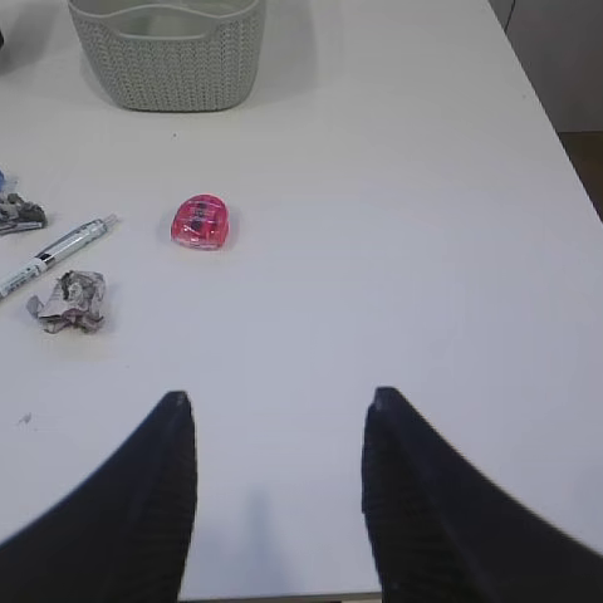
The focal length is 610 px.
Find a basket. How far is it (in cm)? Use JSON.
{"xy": [161, 55], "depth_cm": 47.4}
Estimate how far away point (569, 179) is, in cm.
48.2
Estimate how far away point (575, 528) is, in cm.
31.9
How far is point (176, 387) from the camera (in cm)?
36.6
